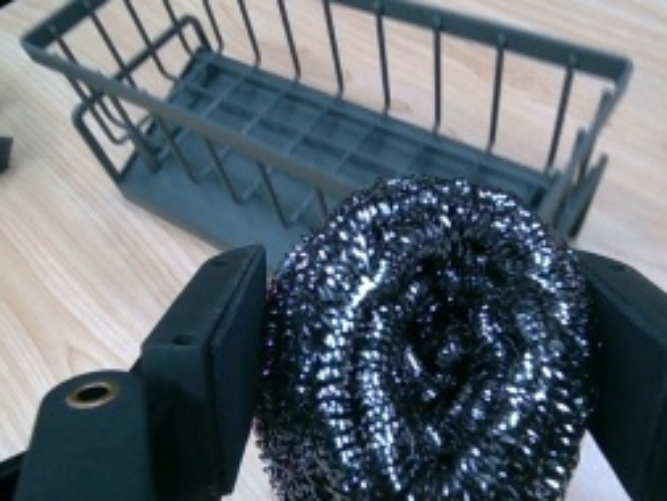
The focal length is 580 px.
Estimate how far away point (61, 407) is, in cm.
6.5
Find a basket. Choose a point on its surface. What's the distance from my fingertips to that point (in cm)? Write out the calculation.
Where the fingertips would meet: at (410, 304), depth ≈ 11.2 cm
Basket: at (278, 85), depth ≈ 30.1 cm
Ahead = object depth − fingertip depth = 30.1 − 11.2 = 18.9 cm
Right of the fingertips ≈ -5.5 cm
Down from the fingertips ≈ -10.4 cm
Distance = √(ahead² + right² + down²) = √(18.9² + (-5.5)² + (-10.4)²) = 22.3 cm
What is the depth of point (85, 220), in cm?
32.4
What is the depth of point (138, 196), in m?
0.307
